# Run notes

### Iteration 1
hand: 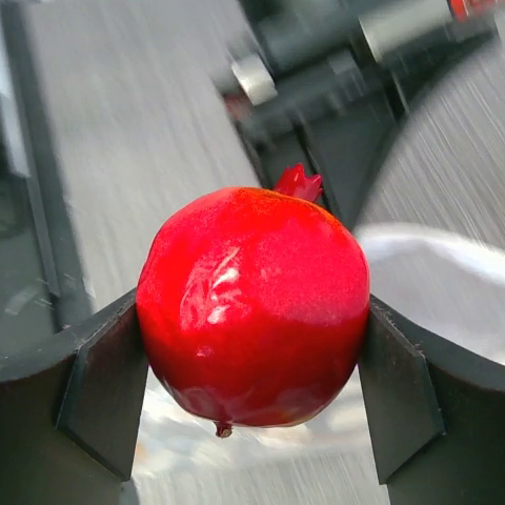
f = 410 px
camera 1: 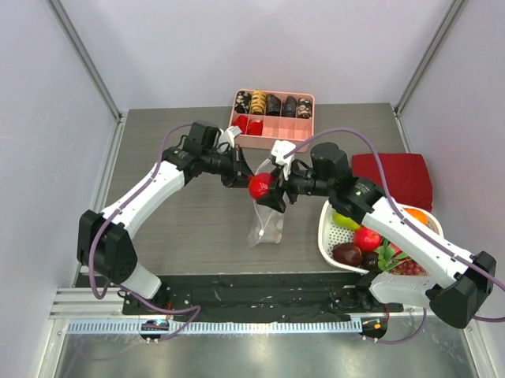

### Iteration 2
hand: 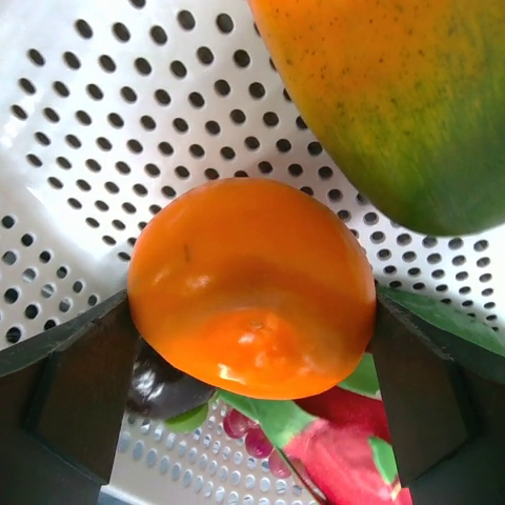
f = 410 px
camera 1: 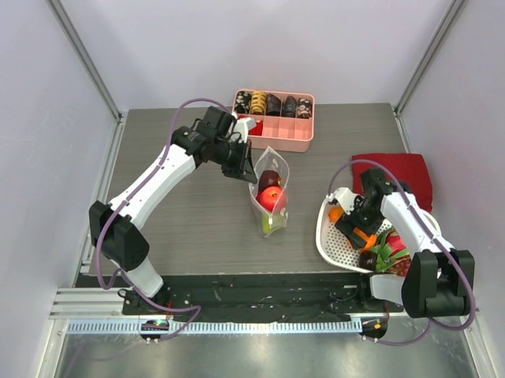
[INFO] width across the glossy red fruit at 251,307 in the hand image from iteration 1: 6.6 centimeters
